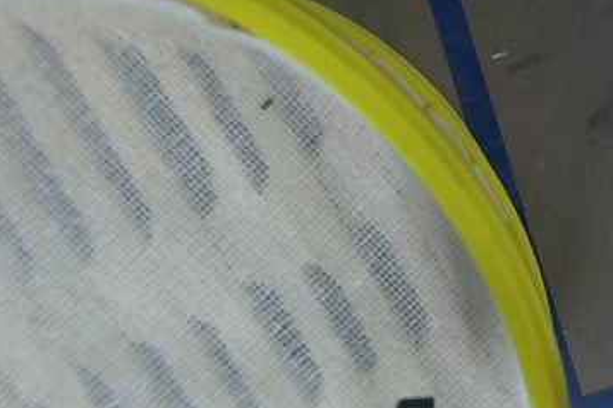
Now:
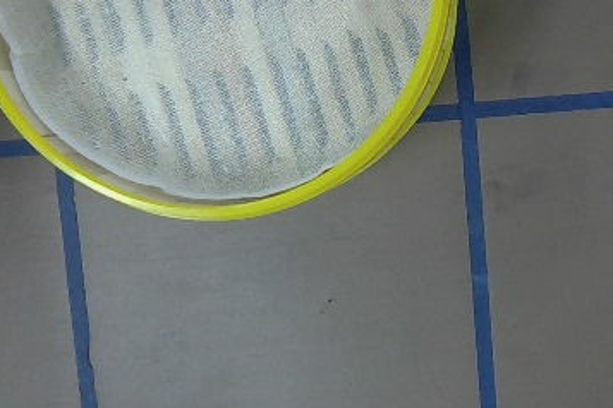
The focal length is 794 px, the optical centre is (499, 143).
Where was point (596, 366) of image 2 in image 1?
out of view
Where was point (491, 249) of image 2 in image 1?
out of view
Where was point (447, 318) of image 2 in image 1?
out of view
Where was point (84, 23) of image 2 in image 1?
out of view
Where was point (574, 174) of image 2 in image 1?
out of view
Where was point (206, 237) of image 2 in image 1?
out of view
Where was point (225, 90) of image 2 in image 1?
out of view
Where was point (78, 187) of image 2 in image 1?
out of view
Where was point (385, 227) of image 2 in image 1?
out of view
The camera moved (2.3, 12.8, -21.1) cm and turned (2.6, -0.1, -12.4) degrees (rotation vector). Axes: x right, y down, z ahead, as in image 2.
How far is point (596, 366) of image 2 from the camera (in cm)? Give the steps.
In image 1: out of view, so can't triangulate
Depth ~ 49.2 cm
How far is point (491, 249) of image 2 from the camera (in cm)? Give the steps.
In image 1: out of view, so can't triangulate
Depth ~ 48.6 cm
